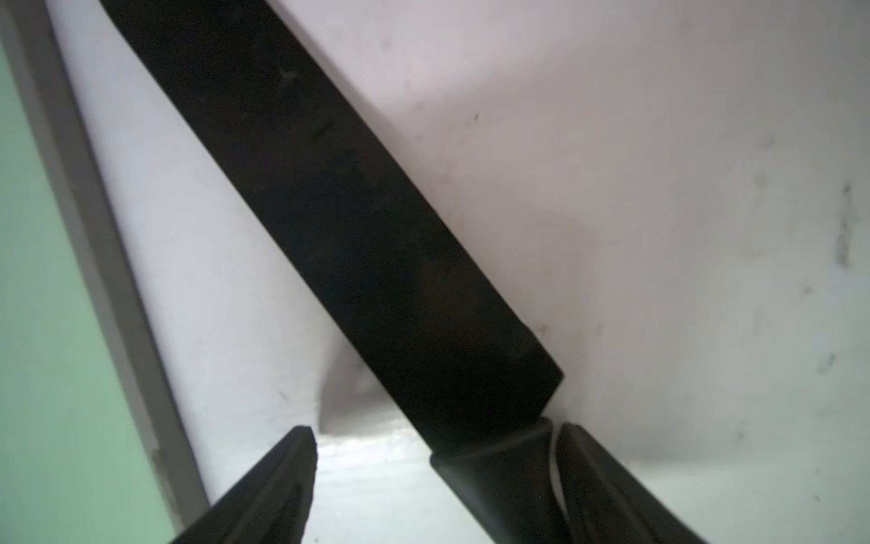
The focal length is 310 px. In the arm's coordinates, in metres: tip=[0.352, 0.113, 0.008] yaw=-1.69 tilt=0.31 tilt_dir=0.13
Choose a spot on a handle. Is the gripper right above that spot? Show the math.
Handle: pixel (499, 474)
Where the gripper would land: (434, 445)
Offset right in the picture: about 0.019 m
Offset up in the picture: about -0.001 m
Picture right, in the arm's axes = (cos(yaw), sin(yaw)) = (cos(-1.69), sin(-1.69)) = (-0.119, -0.993)
Picture up, in the arm's axes = (-sin(yaw), cos(yaw)) = (0.993, -0.119)
Move = offset right * picture right + offset up * picture up = 0.019 * (-0.119, -0.993) + (-0.001) * (0.993, -0.119) = (-0.003, -0.019) m
New position = tip + move = (0.352, 0.113) + (-0.003, -0.019) = (0.349, 0.094) m
Distance to move = sqrt((-0.003)^2 + (-0.019)^2) = 0.019 m
Lined up (within 0.02 m)? 0.019 < 0.02, so yes
